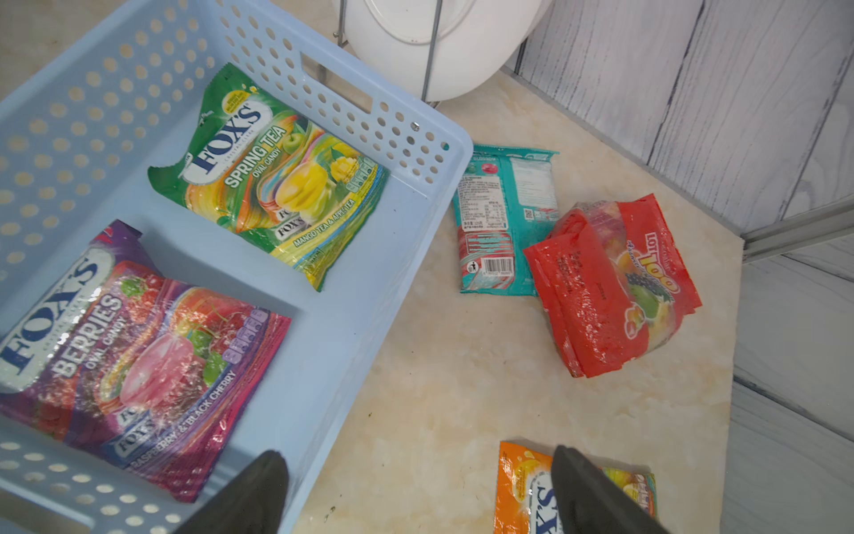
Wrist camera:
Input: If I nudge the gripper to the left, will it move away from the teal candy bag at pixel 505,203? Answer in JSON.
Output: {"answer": true}
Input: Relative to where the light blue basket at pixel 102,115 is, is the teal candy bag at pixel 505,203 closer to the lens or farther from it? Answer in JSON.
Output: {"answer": "farther"}
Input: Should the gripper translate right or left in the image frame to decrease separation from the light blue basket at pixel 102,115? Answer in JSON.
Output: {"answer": "left"}
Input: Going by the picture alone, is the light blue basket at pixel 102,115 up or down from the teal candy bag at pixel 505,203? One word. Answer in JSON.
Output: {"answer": "up"}
